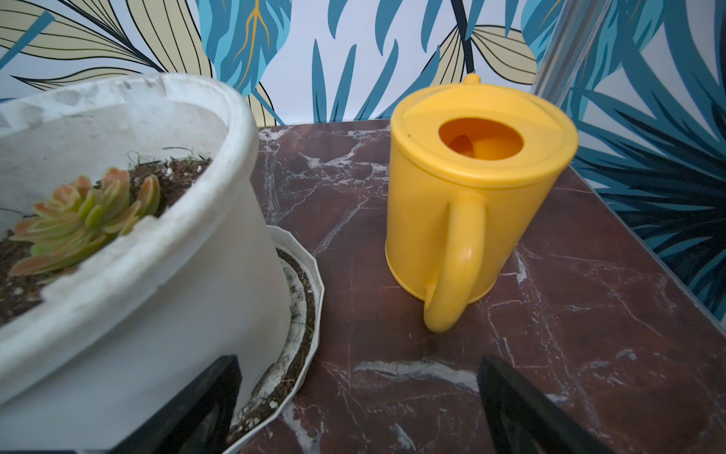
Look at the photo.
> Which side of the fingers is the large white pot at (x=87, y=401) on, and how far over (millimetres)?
Left 80 millimetres.
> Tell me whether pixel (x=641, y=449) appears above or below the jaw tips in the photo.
Below.
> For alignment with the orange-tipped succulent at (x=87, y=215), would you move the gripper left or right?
Left.
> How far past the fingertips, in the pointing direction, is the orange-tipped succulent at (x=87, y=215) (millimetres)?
About 35 millimetres.
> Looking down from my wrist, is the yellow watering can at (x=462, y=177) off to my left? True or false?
False.
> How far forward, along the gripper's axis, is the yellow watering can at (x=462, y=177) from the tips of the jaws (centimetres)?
About 5.0 centimetres.
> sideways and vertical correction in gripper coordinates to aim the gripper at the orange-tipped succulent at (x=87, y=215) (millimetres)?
Left 116 millimetres and up 42 millimetres.
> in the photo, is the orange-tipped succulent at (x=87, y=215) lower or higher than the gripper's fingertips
Higher.
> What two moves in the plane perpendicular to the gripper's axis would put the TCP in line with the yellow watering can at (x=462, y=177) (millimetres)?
Right 47 millimetres and up 54 millimetres.
